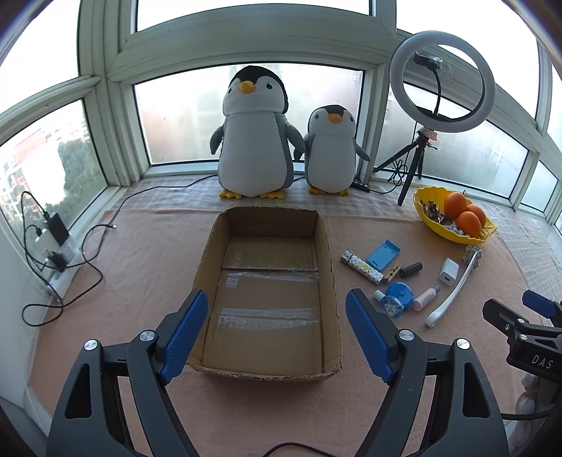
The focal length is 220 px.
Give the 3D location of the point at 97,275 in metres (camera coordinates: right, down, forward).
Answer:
(-0.357, 0.083, 0.315)

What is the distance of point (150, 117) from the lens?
49.2 centimetres

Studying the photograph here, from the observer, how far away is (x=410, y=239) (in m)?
0.401

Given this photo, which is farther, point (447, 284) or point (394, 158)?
point (394, 158)

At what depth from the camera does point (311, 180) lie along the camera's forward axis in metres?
0.502

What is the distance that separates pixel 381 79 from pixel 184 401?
0.687 meters

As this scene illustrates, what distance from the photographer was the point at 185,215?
44.9 centimetres

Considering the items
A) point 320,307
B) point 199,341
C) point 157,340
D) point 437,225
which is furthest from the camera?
point 437,225

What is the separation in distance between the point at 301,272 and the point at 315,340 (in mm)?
114

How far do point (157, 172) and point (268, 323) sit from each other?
1.861 ft

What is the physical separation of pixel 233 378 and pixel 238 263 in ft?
0.599

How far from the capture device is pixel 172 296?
303 mm

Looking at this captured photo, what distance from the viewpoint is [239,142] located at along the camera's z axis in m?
0.424

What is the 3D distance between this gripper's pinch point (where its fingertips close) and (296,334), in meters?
0.168

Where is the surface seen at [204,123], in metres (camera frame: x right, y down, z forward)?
(-0.201, -0.304, 0.521)

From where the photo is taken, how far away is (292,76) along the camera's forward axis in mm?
422

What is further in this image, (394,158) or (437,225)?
(394,158)

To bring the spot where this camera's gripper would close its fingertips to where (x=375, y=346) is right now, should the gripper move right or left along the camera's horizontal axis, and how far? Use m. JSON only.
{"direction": "right", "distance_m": 0.040}

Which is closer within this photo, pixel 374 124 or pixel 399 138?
pixel 374 124

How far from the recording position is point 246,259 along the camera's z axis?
1.157 ft

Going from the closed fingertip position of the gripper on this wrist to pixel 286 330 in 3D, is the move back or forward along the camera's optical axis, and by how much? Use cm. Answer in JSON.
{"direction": "forward", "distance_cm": 13.8}

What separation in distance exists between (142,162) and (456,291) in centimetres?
85.8

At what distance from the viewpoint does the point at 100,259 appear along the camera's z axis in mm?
345

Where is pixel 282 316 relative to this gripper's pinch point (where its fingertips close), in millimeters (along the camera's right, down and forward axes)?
(8, 79, 153)

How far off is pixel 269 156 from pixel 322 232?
21.5 cm

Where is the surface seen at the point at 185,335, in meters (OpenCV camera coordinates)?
(-0.039, 0.044, 0.080)

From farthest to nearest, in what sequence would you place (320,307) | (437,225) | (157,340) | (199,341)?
(437,225), (320,307), (199,341), (157,340)
